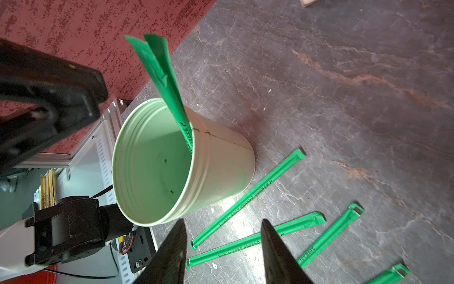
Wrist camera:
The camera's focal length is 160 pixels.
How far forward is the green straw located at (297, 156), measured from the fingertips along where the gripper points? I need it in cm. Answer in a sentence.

The approach depth from the fingertips to the green straw located at (297, 156) is about 12.8 cm.

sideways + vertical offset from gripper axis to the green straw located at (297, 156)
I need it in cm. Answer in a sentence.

To line the gripper up with the green straw located at (297, 156) in its own frame, it should move 10.1 cm to the right and 3.2 cm down.

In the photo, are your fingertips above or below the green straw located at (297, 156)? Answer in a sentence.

In the photo, the fingertips are below the green straw located at (297, 156).

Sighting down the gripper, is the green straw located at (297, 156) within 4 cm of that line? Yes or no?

No

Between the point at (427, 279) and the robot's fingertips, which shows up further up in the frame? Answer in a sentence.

In the frame, the robot's fingertips appear further up.

